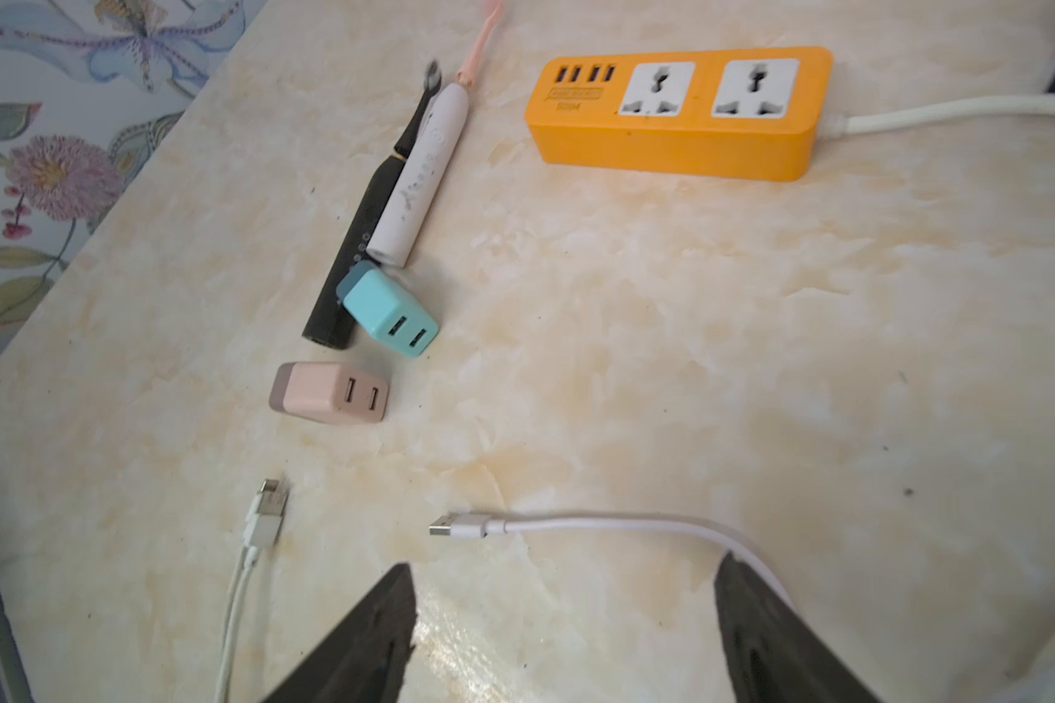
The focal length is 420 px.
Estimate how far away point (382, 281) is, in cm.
23.1
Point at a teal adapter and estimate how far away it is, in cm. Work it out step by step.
Pixel: (388, 312)
Opposite edges: (366, 331), (407, 290)
Span in pixels = sqrt((407 - 366)**2 + (331 - 290)**2) = 58 px
Actual span ~ 3.0 cm
Distance from the camera = focal length * actual span / span in pixels = 420 * 3.0 / 58 = 21.7 cm
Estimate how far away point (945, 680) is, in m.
0.140
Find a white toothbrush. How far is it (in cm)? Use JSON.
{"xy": [424, 174], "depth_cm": 28.6}
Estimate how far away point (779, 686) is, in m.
0.076
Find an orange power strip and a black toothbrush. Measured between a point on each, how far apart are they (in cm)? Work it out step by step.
Orange power strip: at (676, 112), depth ~ 21.4 cm
Black toothbrush: at (365, 217), depth ~ 28.5 cm
Gap in the image plane ~ 19.7 cm
Depth gap = 28.5 - 21.4 = 7.1 cm
Straight-line distance = sqrt(gap in the image plane**2 + depth gap**2) = sqrt(19.7**2 + 7.1**2) = 20.9 cm
